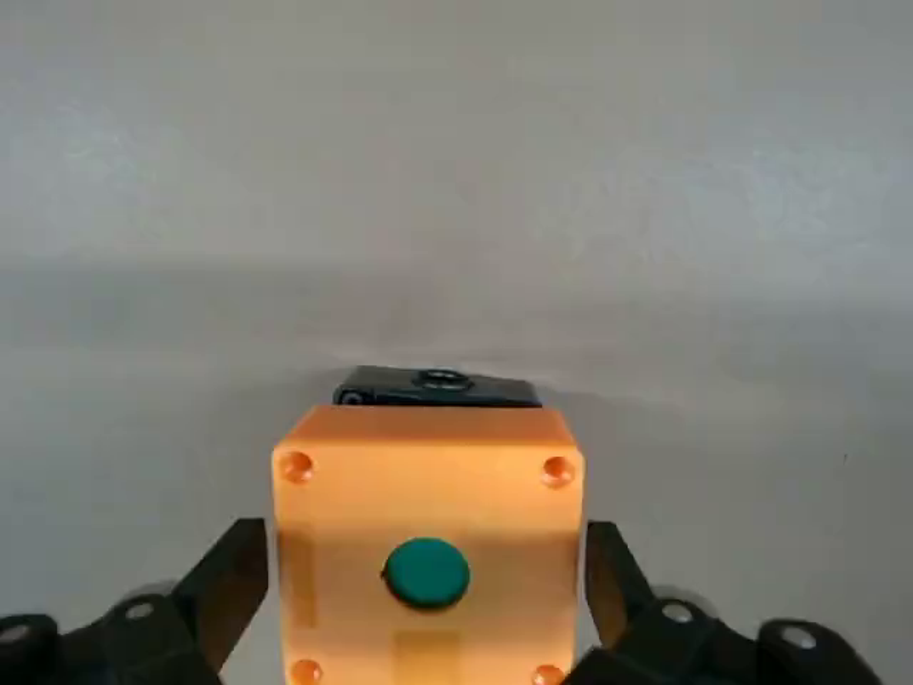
To drag the black block at (440,387) across to the orange button box at (428,493), does it go up or down in the image?
down

Please state how far the orange button box at (428,493) has to travel left/right, up/down and forward/back, in directions relative to the camera, to get to the green button at (425,571). Report lengths in inches.
left 0.0 inches / down 0.8 inches / forward 0.1 inches

Will the fingertips stop short of the black block at (440,387) if the gripper is pushed forward 3 inches? (Y/N)
N

